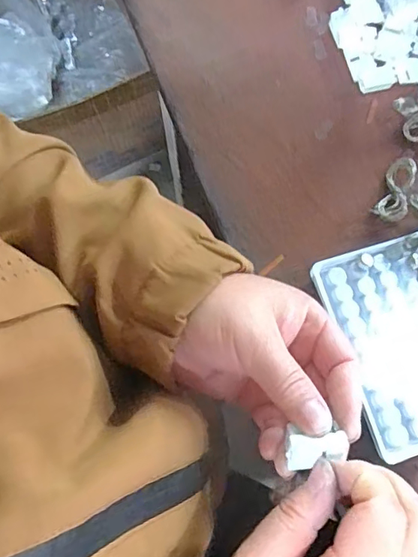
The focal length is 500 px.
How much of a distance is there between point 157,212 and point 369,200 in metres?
0.170

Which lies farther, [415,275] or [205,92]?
[205,92]

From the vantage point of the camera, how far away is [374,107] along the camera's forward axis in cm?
37.1

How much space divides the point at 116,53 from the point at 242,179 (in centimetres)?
70.5

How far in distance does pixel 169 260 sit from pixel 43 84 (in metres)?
0.832

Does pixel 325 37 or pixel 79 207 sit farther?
pixel 325 37

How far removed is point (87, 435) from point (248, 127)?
249 millimetres

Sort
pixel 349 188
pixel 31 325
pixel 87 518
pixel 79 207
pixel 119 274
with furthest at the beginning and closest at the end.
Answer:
1. pixel 349 188
2. pixel 79 207
3. pixel 119 274
4. pixel 31 325
5. pixel 87 518

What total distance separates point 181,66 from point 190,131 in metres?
0.059

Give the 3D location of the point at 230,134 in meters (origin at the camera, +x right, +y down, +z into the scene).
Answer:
(0.017, -0.109, 0.372)

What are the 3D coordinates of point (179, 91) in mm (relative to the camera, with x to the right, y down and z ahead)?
(-22, -144, 380)

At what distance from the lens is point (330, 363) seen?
9.78 inches

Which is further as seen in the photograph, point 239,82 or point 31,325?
point 239,82

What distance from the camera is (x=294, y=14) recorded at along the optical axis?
393 mm

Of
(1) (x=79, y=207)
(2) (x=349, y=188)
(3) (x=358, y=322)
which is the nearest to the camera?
(1) (x=79, y=207)

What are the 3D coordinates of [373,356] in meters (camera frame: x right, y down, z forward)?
(0.105, 0.050, 0.311)

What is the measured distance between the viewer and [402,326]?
1.037 feet

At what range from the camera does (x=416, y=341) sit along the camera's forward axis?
1.030 ft

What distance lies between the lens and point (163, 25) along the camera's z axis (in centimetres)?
39.5

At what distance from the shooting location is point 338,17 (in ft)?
1.235

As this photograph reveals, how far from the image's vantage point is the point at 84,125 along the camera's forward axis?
0.914m

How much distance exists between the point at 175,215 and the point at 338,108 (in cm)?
18.3

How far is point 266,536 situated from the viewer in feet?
0.700
